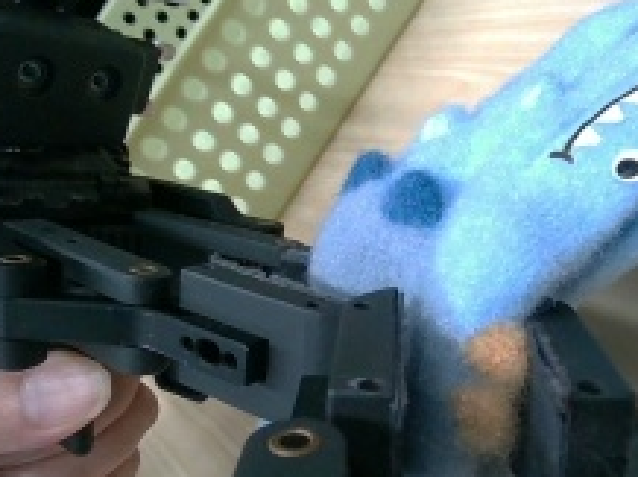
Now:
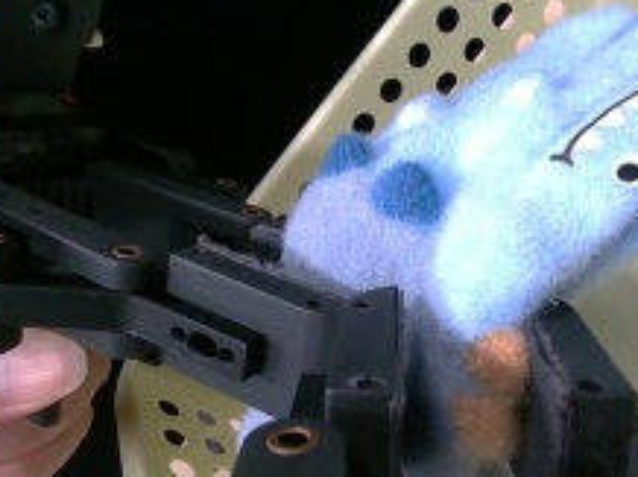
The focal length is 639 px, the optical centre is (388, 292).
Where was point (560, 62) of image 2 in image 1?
moved
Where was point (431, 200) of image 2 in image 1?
moved
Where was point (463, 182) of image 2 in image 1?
moved
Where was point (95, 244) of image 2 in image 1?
moved
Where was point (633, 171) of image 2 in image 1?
moved
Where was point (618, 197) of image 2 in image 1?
moved
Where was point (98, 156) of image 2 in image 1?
moved
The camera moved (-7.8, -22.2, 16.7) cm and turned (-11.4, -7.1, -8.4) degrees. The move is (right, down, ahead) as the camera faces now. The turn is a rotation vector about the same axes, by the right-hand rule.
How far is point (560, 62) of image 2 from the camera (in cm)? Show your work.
In image 1: it moved, so can't triangulate
Depth by eye ≈ 10.1 cm
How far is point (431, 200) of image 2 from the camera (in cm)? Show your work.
In image 1: it moved, so can't triangulate
Depth by eye ≈ 12.2 cm
